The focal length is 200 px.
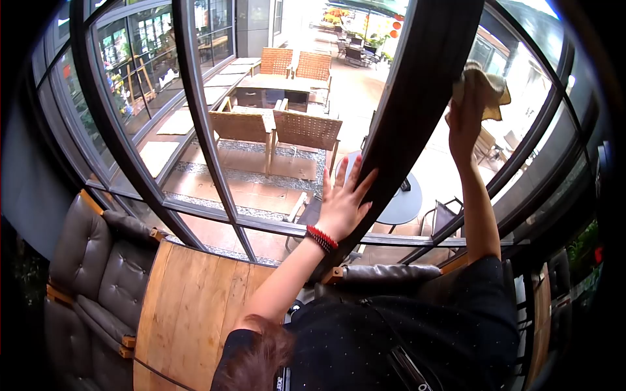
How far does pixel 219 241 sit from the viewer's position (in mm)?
1548

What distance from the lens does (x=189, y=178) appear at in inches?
74.27

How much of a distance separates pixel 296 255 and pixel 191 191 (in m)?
1.860

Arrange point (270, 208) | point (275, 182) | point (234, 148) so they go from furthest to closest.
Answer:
point (234, 148)
point (275, 182)
point (270, 208)

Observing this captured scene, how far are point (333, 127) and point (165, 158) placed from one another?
1.466 meters

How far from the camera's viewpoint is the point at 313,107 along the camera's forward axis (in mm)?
3012

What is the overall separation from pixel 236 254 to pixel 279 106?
1483 mm

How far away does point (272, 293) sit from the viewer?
294 mm

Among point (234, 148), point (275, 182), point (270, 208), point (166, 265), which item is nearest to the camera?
point (166, 265)

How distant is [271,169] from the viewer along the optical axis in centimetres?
213.1

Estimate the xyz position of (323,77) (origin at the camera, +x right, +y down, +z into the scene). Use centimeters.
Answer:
(34.1, -207.6, 320.0)

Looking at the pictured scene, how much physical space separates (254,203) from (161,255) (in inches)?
46.53

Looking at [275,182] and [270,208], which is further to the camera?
[275,182]

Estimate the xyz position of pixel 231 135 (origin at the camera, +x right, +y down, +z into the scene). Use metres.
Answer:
(-0.717, -0.562, 1.813)

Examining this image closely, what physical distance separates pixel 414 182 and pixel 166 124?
249.6 cm

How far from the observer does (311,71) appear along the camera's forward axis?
10.391 ft

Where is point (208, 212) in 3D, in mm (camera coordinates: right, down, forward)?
(-340, 70, 646)

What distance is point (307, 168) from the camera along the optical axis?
2187mm

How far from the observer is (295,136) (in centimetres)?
187.0

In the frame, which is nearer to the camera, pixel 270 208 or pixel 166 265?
pixel 166 265

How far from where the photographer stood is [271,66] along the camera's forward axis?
3017 mm

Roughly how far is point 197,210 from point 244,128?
119.5 cm
